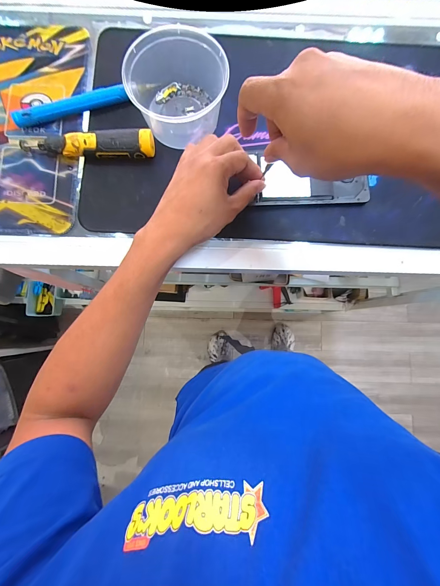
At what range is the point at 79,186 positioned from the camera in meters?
0.35

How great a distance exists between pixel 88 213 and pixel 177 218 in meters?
0.14

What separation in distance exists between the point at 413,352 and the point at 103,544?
1616 mm

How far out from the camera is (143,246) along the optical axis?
29.1 centimetres

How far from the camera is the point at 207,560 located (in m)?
0.14

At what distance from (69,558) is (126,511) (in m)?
0.04

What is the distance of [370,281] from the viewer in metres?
0.84

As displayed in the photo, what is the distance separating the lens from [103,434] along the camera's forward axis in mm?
1342

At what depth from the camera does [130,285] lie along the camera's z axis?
288 millimetres

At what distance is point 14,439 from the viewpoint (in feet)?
0.86

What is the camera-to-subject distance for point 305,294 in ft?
3.41

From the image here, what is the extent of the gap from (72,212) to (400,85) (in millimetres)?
351

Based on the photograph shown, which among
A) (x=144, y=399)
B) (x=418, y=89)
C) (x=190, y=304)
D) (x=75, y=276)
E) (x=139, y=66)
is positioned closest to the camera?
(x=418, y=89)

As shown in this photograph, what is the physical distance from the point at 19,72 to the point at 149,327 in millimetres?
1116

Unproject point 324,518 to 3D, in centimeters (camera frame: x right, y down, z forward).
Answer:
(5.8, 12.6, 14.9)

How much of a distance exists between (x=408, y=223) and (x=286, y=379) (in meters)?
0.25

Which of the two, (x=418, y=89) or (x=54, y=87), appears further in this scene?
(x=54, y=87)

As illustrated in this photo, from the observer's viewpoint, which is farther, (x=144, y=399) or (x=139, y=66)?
(x=144, y=399)

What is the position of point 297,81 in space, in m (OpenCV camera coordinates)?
(0.051, -0.141, 0.178)

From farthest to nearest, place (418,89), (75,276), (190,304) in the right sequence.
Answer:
(190,304), (75,276), (418,89)

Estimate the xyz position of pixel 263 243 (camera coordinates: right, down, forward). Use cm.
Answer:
(5.7, -6.4, 34.8)

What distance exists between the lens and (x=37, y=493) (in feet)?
0.68

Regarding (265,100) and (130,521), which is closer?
(130,521)
